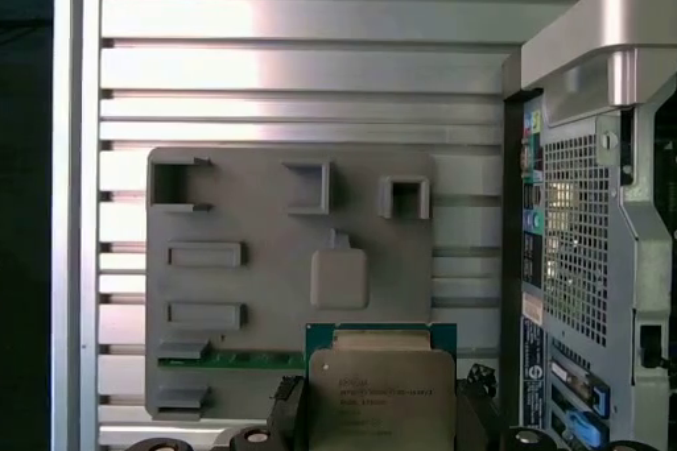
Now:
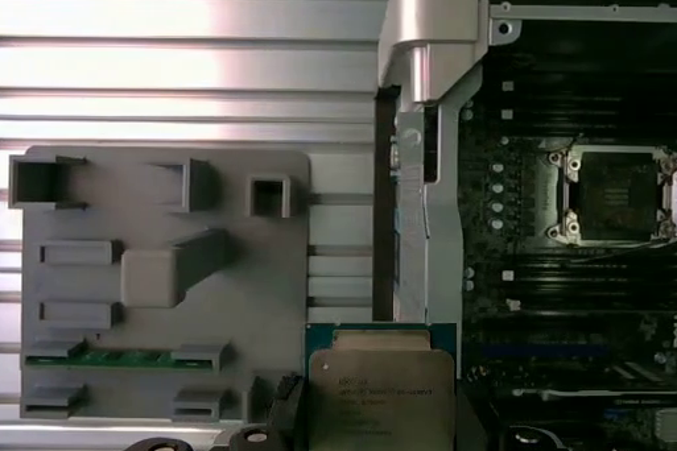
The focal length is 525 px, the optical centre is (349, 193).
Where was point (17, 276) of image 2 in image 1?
[140, 277]
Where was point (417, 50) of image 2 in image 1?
[618, 54]
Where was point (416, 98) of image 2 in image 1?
[616, 101]
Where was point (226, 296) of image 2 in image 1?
[352, 297]
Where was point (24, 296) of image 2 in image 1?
[149, 297]
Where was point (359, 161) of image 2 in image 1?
[485, 163]
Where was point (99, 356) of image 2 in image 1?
[229, 358]
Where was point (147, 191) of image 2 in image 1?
[273, 193]
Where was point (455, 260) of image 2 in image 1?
[663, 261]
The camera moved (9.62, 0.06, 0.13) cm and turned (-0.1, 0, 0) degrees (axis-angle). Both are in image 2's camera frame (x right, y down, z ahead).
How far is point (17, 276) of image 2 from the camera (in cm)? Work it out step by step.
Match in image 1: (140, 277)
Lens distortion: small
With the camera's turn undone = (140, 277) rotated by (0.1, 0, 0) degrees = (140, 276)
Shift in x = 140 - 17 = 123 px
Pixels from centre = 140 - 349 = -209 px
Depth = (focal length * move right - pixels from centre * move ahead) / shift = (525 * 9.62 - (-209) * 0.13) / 123 = (5050.5 - (-27.17)) / 123 = 5077.67 / 123 = 41.3 cm
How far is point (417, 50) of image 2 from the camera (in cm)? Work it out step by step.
Match in image 1: (618, 54)
Lens distortion: small
With the camera's turn undone = (618, 54) rotated by (0.1, 0, 0) degrees = (618, 53)
Shift in x = 618 - 417 = 201 px
Pixels from centre = 618 - 349 = 269 px
Depth = (focal length * move right - pixels from centre * move ahead) / shift = (525 * 9.62 - 269 * 0.13) / 201 = (5050.5 - 34.97) / 201 = 5015.53 / 201 = 25.0 cm
